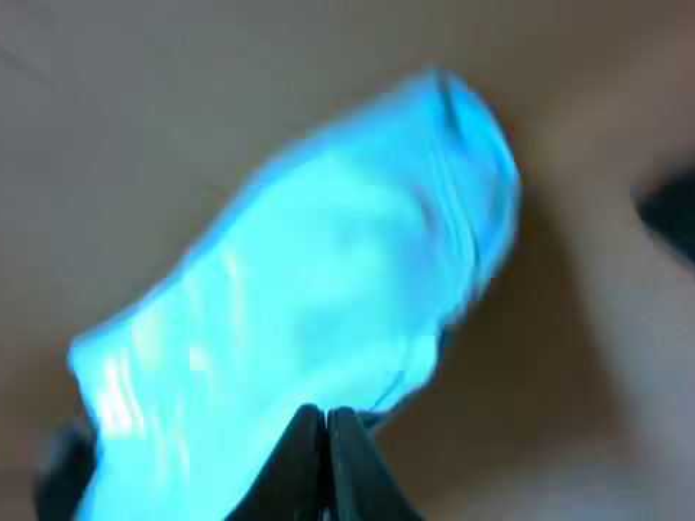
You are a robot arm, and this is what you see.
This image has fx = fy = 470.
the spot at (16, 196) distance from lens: 47.4 centimetres
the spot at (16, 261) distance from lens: 54.0 centimetres
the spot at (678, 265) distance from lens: 48.1 centimetres
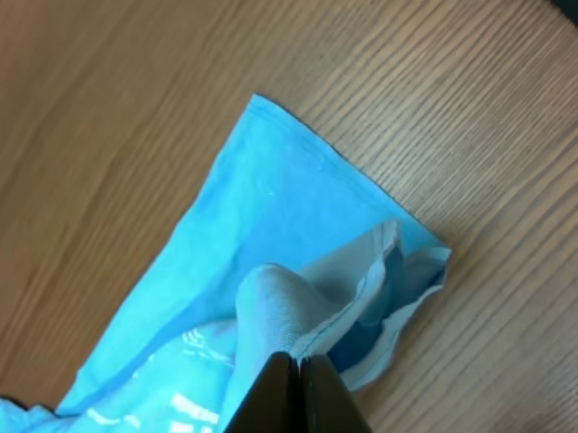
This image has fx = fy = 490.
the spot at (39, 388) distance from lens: 52.0 centimetres
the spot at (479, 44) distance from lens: 34.9 centimetres
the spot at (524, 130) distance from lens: 33.9 centimetres
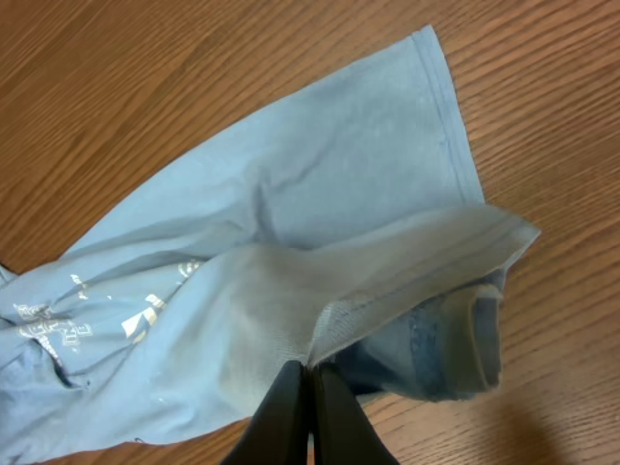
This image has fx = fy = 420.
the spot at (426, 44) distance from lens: 31.3 centimetres
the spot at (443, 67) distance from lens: 31.1 centimetres
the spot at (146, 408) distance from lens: 39.2 centimetres
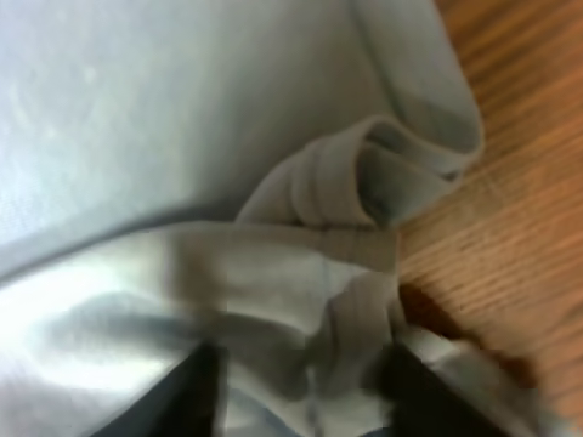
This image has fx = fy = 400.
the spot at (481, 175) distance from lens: 9.6 centimetres
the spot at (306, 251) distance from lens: 9.3 centimetres
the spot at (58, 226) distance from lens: 10.5 centimetres
